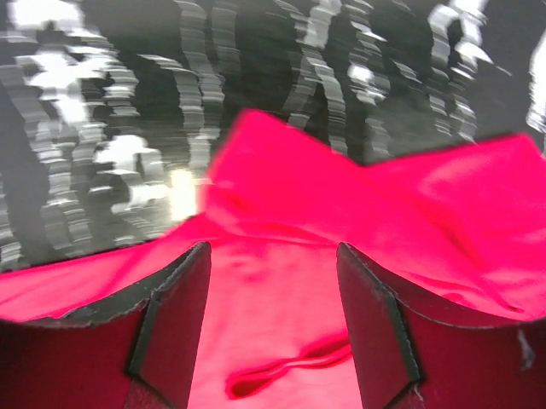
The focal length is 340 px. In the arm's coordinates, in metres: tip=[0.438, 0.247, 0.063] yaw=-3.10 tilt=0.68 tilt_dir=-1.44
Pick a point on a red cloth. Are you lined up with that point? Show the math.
Red cloth: at (452, 219)
Where the gripper would land if lowered vertically: (278, 230)
Offset right in the image ≈ 0.095 m
Offset up in the image ≈ 0.006 m
Image right, in the arm's axes = (cos(yaw), sin(yaw)) = (cos(-3.10), sin(-3.10)) = (-0.999, -0.042)
Image up, in the arm's axes = (-sin(yaw), cos(yaw)) = (0.042, -0.999)
Move = offset right · image right + offset up · image up = 0.095 · (-0.999, -0.042) + 0.006 · (0.042, -0.999) = (-0.095, -0.010) m
Goal = tip + move = (0.438, 0.247) + (-0.095, -0.010) = (0.343, 0.237) m
Length of the move = √((-0.095)² + (-0.010)²) = 0.096 m
Lined up (within 0.02 m)? 0.096 ≥ 0.02, so no
